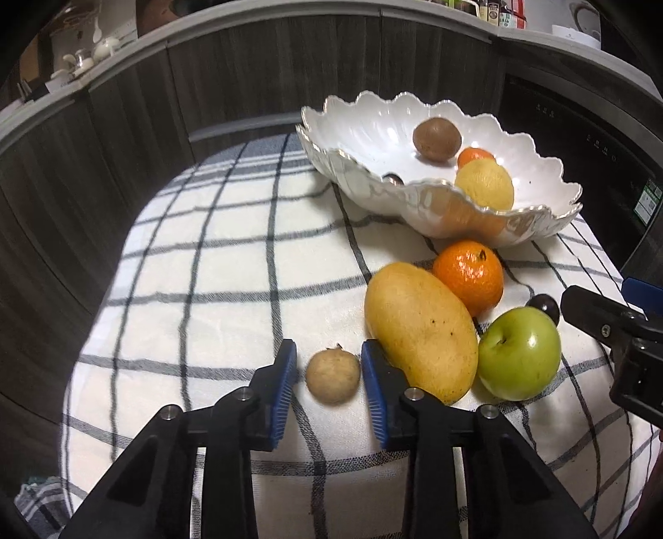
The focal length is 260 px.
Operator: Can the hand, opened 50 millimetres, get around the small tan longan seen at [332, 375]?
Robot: Yes
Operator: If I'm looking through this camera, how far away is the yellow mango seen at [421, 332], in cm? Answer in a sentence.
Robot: The estimated depth of the yellow mango seen at [421, 332] from the camera is 10.6 centimetres.
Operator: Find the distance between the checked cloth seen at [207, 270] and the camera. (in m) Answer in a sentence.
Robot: The z-distance from the camera to the checked cloth seen at [207, 270] is 0.173 metres.
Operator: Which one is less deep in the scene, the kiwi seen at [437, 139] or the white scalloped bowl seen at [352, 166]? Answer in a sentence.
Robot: Of the two, the kiwi seen at [437, 139] and the white scalloped bowl seen at [352, 166], the one nearest the camera is the white scalloped bowl.
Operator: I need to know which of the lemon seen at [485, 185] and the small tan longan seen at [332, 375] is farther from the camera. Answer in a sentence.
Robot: Between the lemon seen at [485, 185] and the small tan longan seen at [332, 375], the greater distance from the camera belongs to the lemon.
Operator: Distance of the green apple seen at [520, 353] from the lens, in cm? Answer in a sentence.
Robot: The depth of the green apple seen at [520, 353] is 8.5 centimetres.
